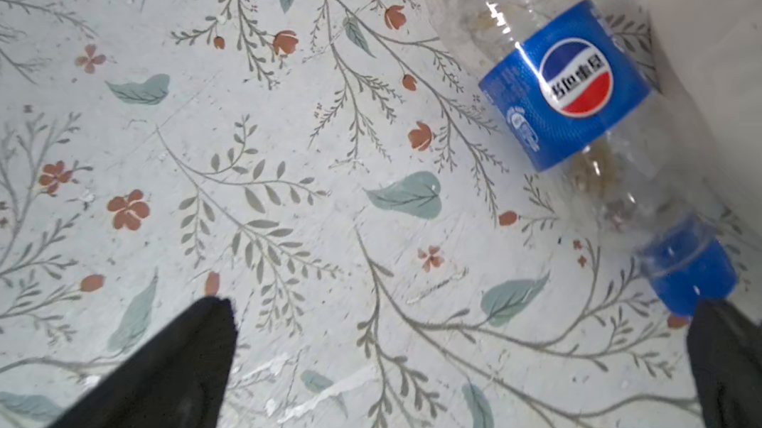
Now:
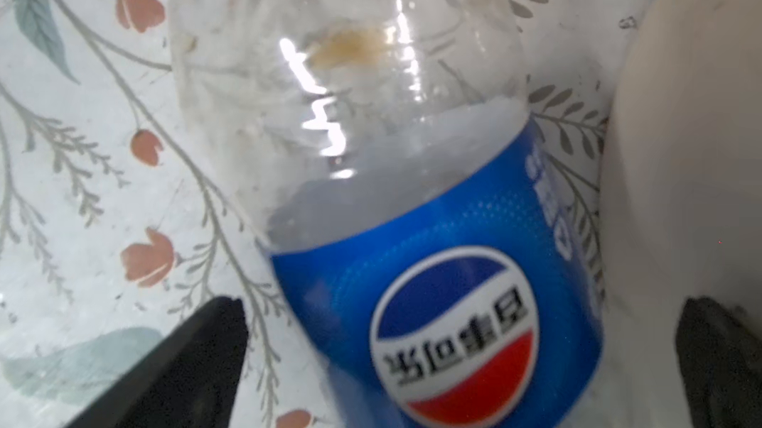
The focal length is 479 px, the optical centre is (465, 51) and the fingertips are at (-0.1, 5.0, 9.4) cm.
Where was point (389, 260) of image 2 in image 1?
[538, 49]
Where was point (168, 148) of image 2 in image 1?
[419, 81]
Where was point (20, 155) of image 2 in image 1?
[358, 94]
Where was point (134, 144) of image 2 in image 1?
[404, 82]
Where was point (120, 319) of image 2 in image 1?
[413, 167]
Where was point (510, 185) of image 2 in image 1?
[584, 18]
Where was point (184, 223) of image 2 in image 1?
[433, 117]
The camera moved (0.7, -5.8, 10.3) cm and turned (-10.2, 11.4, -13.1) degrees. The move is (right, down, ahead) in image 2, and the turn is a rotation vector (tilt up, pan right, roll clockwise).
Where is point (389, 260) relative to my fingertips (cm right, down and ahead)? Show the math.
Match in image 1: (538, 49)
Lens distortion: small
Corrected for the turn = (538, 49) rotated by (10.2, -11.4, 13.1) degrees = (451, -30)
Parallax in y = -30 - 260 = -290 px
Pixels from centre = -30 - 51 = -81 px
Depth = (focal length * move down - pixels from centre * move ahead) / parallax = (479 * (-5.8) - (-81) * 10.3) / (-290) = (-2778.2 - (-834.3)) / (-290) = -1943.9 / (-290) = 6.7 cm
Right of the camera = (x - centre x) * depth / focal length = (389 - 465) * 6.7 / 479 = -1.1 cm
Down from the camera = (y - centre y) * depth / focal length = (260 - 51) * 6.7 / 479 = 2.9 cm
Offset = (right, down, depth) - fingertips = (-1.1, 2.9, 6.7) - (-0.1, 5.0, 9.4) = (-1.0, -2.1, -2.7) cm
Between the fingers? no
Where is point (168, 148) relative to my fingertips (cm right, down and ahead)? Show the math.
Match in image 1: (419, 81)
Lens distortion: small
Corrected for the turn = (419, 81) rotated by (10.2, -11.4, 13.1) degrees = (324, -28)
Parallax in y = -28 - 148 = -176 px
Pixels from centre = -28 - 51 = -79 px
Depth = (focal length * move down - pixels from centre * move ahead) / parallax = (479 * (-5.8) - (-79) * 10.3) / (-176) = (-2778.2 - (-813.7)) / (-176) = -1964.5 / (-176) = 11.2 cm
Right of the camera ~ -6.9 cm
Down from the camera ~ 2.1 cm
Offset = (right, down, depth) - fingertips = (-6.9, 2.1, 11.2) - (-0.1, 5.0, 9.4) = (-6.8, -2.9, 1.8) cm
Between the fingers? no
